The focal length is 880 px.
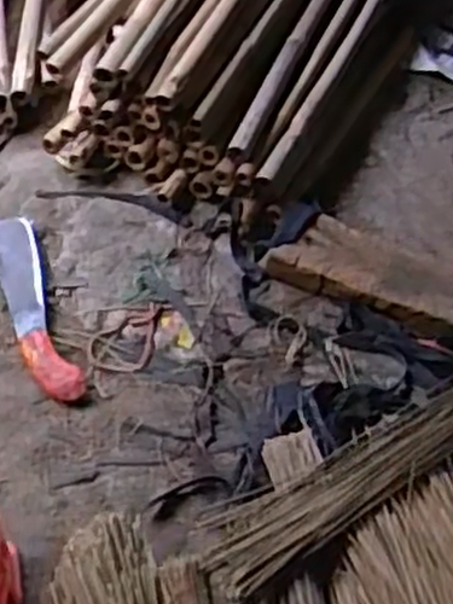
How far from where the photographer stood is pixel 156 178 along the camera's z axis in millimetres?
1267

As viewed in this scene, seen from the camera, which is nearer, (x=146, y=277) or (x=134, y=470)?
(x=134, y=470)

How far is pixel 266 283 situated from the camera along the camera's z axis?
3.998ft

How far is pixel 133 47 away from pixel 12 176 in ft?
0.870

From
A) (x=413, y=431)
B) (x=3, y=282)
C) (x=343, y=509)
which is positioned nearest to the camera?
(x=343, y=509)

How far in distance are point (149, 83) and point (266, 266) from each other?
0.299 m

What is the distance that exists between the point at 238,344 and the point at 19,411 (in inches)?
11.28

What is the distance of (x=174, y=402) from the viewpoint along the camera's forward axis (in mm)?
1092

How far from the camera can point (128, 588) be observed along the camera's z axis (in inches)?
31.85

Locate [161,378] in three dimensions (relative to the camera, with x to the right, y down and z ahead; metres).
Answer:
(-0.082, 0.094, 1.110)

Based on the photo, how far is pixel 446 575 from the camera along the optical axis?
0.882m

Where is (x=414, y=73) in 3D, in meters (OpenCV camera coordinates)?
(0.330, -0.401, 1.536)

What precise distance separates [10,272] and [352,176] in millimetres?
534

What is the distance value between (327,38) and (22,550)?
0.911m

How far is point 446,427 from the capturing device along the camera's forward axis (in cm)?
104.9

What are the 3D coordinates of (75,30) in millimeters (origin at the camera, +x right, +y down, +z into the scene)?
(-224, -402, 1274)

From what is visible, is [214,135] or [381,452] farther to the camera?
[214,135]

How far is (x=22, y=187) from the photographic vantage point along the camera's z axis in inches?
50.05

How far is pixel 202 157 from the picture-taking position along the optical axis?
4.088 feet

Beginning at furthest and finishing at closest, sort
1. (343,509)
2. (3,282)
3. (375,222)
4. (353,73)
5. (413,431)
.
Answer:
(353,73), (375,222), (3,282), (413,431), (343,509)

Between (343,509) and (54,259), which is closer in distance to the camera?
(343,509)

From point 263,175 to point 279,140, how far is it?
7.1cm

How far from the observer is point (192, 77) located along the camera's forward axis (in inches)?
47.25
